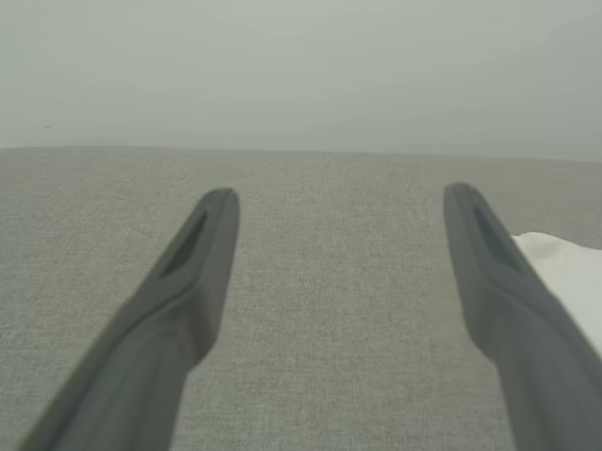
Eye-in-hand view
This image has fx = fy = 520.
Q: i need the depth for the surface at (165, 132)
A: 70.0 centimeters.
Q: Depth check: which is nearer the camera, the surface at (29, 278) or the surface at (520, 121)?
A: The surface at (29, 278).
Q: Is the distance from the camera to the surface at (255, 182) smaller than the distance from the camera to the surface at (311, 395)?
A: No.
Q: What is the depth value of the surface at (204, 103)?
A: 67.3 centimeters.
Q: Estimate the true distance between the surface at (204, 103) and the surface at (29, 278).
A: 38.5 centimeters.
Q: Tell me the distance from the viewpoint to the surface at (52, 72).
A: 66.7 centimeters.
